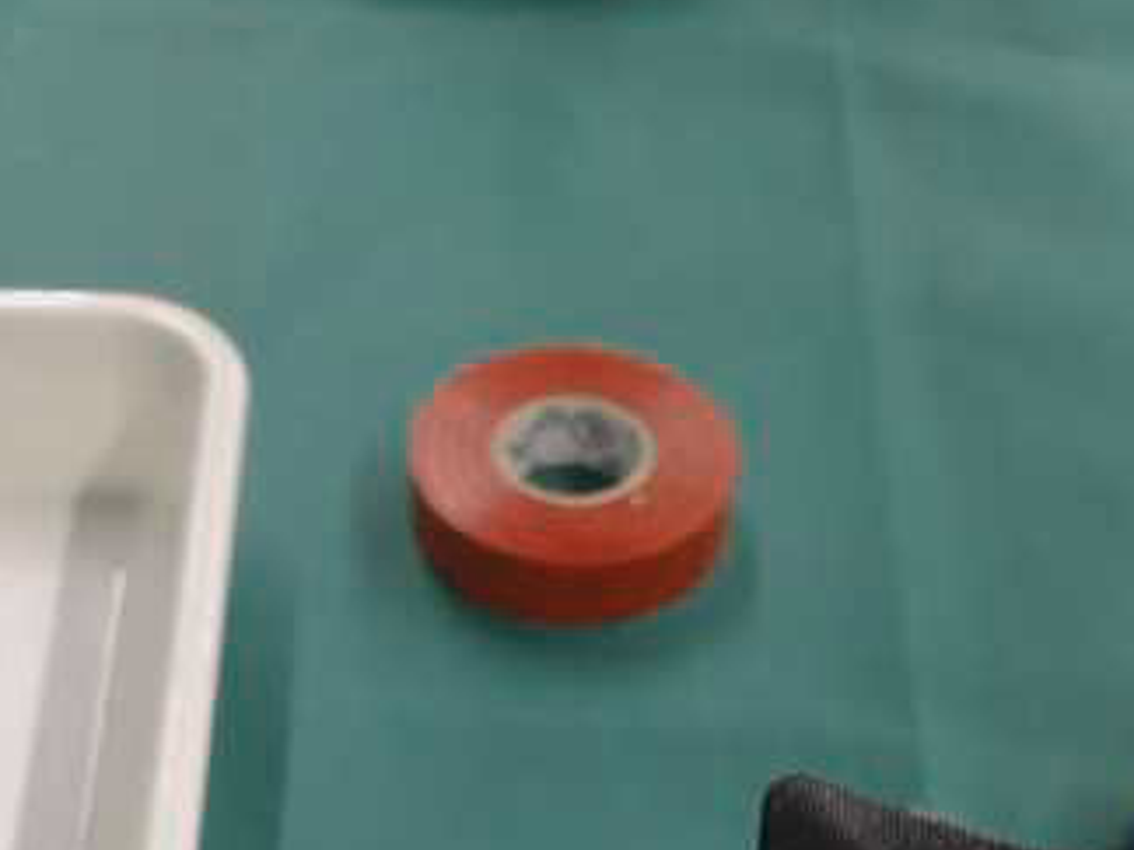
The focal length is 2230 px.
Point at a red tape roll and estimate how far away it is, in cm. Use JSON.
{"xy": [568, 466], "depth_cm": 53.1}
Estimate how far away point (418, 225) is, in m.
0.591
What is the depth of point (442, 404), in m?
0.518
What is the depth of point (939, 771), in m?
0.470
